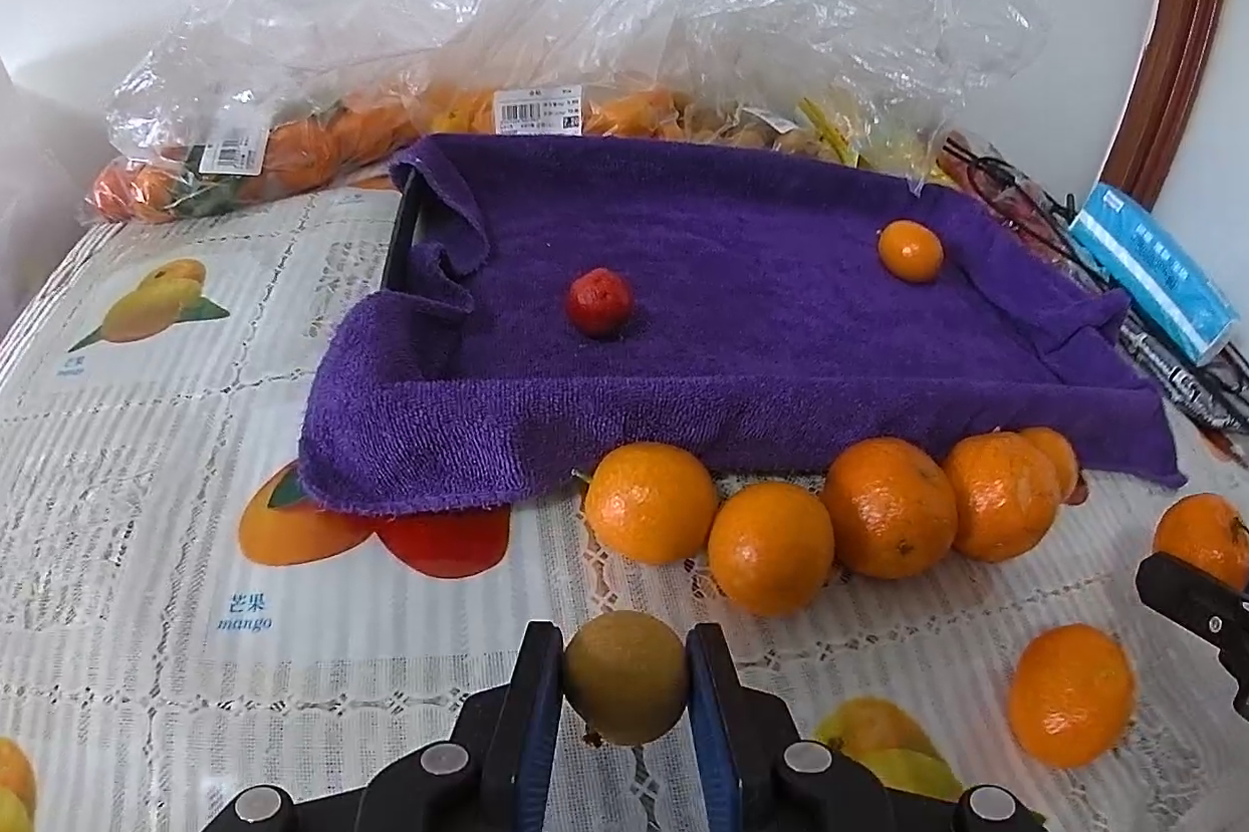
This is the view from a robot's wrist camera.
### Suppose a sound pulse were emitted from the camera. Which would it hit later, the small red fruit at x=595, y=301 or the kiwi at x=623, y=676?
the small red fruit

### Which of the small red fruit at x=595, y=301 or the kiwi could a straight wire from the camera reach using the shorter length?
the kiwi

